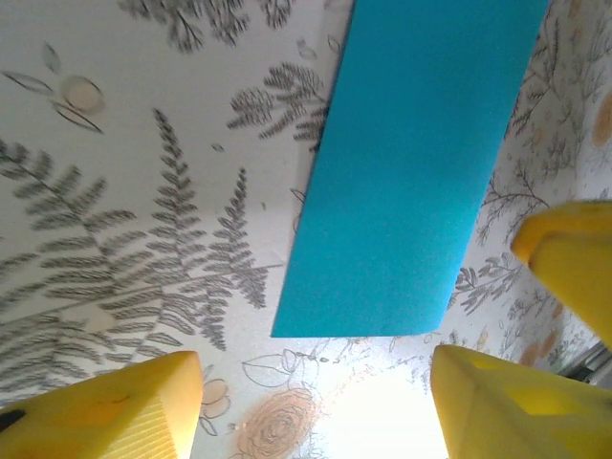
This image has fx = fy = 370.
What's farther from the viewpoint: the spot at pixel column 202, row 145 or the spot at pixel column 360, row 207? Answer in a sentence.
That's the spot at pixel column 360, row 207.
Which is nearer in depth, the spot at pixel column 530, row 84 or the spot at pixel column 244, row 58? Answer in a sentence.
I'd say the spot at pixel column 244, row 58.
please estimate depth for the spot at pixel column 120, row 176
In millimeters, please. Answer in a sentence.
Its depth is about 92 mm.
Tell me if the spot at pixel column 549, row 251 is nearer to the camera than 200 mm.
Yes
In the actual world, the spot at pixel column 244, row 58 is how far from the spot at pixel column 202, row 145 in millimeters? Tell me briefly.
Roughly 26 mm in a straight line.
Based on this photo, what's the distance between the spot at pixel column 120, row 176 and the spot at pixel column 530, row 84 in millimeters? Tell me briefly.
About 196 mm apart.
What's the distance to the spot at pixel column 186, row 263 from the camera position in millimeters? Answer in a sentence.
It's 110 mm away.
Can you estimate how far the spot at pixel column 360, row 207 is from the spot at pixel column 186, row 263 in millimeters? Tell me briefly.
Looks like 66 mm.
